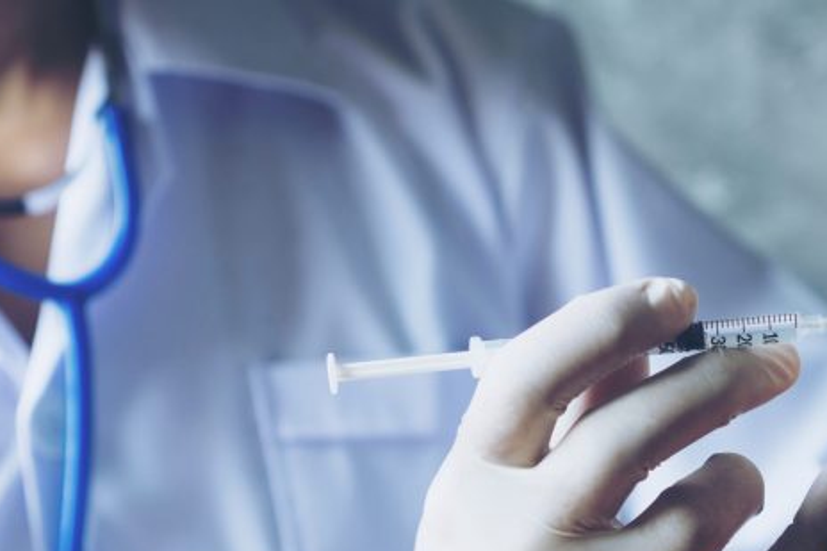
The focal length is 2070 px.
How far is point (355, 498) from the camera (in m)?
0.747
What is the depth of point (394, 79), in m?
0.804
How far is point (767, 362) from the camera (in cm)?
54.0
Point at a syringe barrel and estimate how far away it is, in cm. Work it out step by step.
Pixel: (735, 334)
Endpoints: (651, 352), (801, 321)
Apparent span = √((801 - 651)² + (352 - 321)²) = 153 px
Physical span ≈ 4.2 cm
Distance from the camera = focal length × physical span / apparent span = 2070 × 4.2 / 153 = 56.8 cm
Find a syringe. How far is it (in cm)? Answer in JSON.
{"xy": [679, 345], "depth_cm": 57.2}
